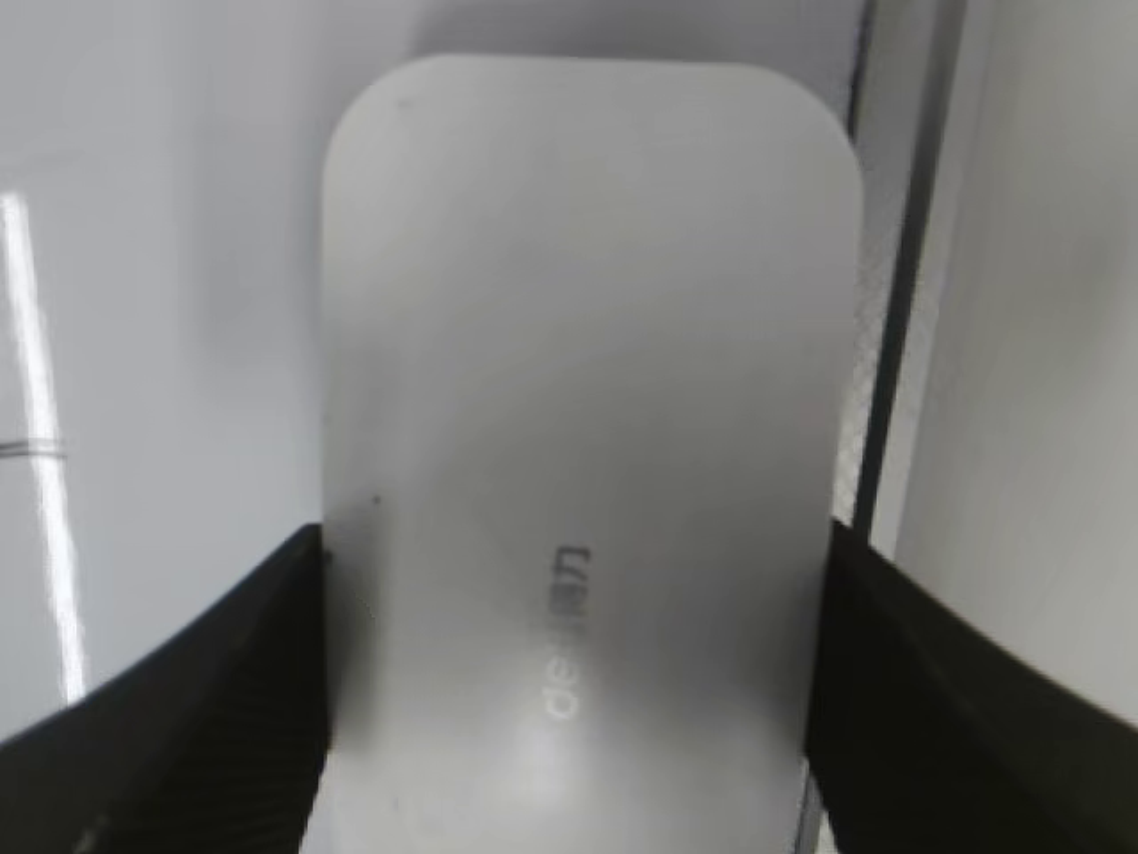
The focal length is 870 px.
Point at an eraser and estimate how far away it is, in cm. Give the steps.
Pixel: (578, 394)
Endpoints: (326, 454), (834, 454)
Size in pixels = 834 − 326 = 508 px
True size ≈ 5.8 cm
Distance = focal length × true size ÷ size in pixels = 870 × 5.8 ÷ 508 = 9.9 cm
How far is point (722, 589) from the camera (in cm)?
10.1
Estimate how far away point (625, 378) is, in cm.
9.8
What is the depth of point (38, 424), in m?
0.15
